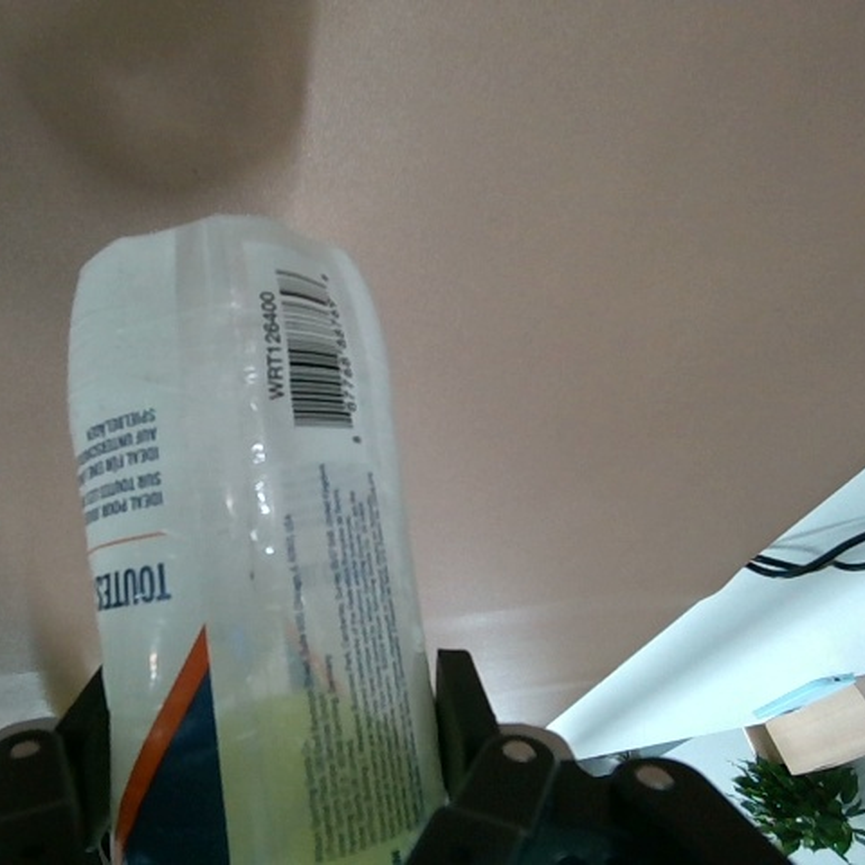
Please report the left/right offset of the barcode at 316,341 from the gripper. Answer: Right: 0.007 meters
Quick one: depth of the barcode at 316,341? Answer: 0.133 meters
